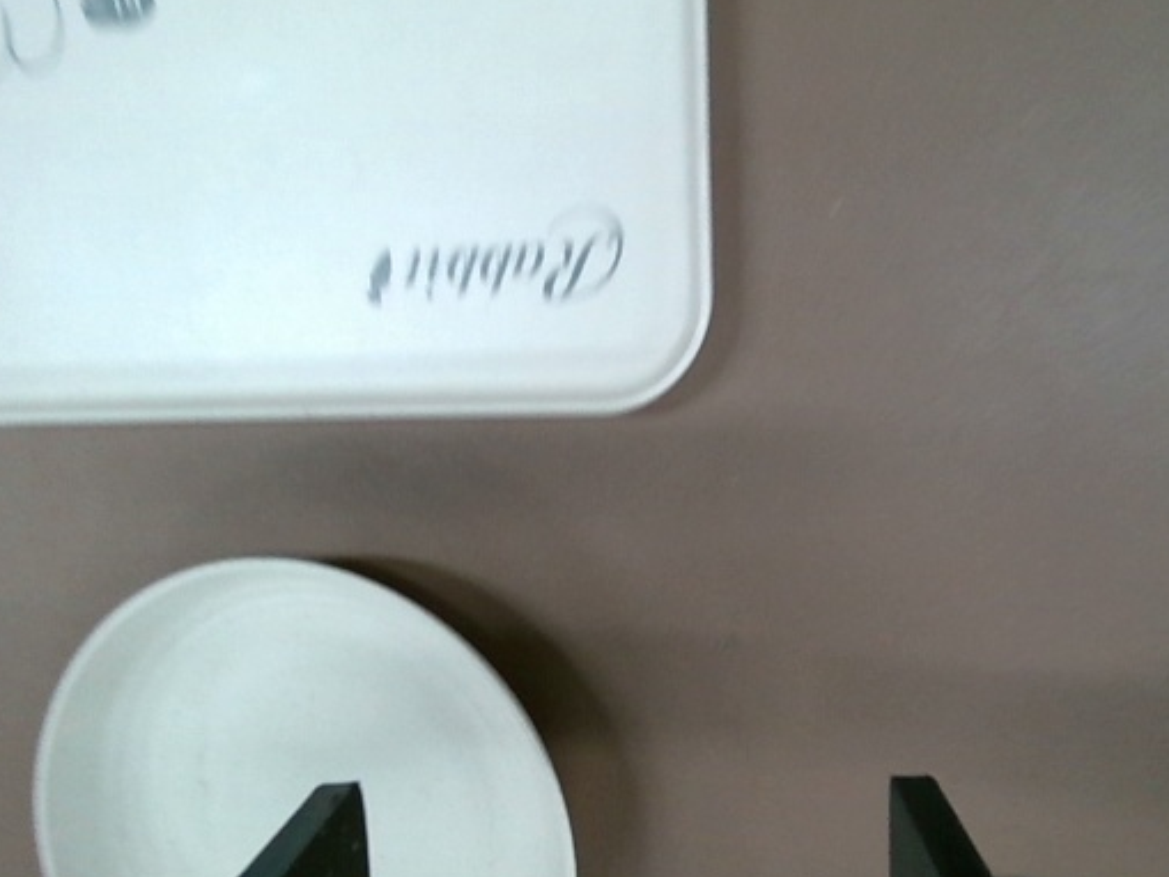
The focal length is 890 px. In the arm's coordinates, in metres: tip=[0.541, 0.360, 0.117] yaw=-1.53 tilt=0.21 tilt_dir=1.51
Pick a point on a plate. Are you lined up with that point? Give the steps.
Plate: pixel (244, 765)
Going straight down, the gripper lands at: (728, 628)
Offset right in the picture ~ -0.173 m
Offset up in the picture ~ -0.057 m
Picture right, in the arm's axes = (cos(yaw), sin(yaw)) = (cos(-1.53), sin(-1.53)) = (0.041, -0.999)
Picture up, in the arm's axes = (-sin(yaw), cos(yaw)) = (0.999, 0.041)
Move = offset right * picture right + offset up * picture up = -0.173 * (0.041, -0.999) + (-0.057) * (0.999, 0.041) = (-0.064, 0.170) m
Target = tip + move = (0.541, 0.360) + (-0.064, 0.170) = (0.477, 0.530) m
Length of the move = sqrt((-0.064)**2 + 0.170**2) = 0.182 m
Lined up (within 0.02 m)? 0.182 >= 0.02, so no
